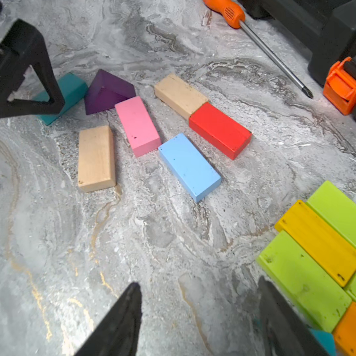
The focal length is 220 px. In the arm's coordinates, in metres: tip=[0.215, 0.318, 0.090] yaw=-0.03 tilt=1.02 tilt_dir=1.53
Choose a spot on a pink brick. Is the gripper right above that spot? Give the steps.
Pink brick: pixel (137, 125)
Going straight down, the gripper lands at: (200, 304)
Offset right in the picture: about -0.066 m
Offset up in the picture: about 0.144 m
Picture right, in the arm's axes = (cos(yaw), sin(yaw)) = (cos(-0.03), sin(-0.03)) = (1.000, -0.030)
Picture up, in the arm's axes = (-sin(yaw), cos(yaw)) = (0.030, 1.000)
Move = offset right * picture right + offset up * picture up = -0.066 * (1.000, -0.030) + 0.144 * (0.030, 1.000) = (-0.062, 0.146) m
Goal = tip + move = (0.215, 0.318) + (-0.062, 0.146) = (0.153, 0.464) m
Distance to move = sqrt((-0.062)^2 + 0.146^2) = 0.159 m
Lined up (within 0.02 m)? 0.159 >= 0.02, so no
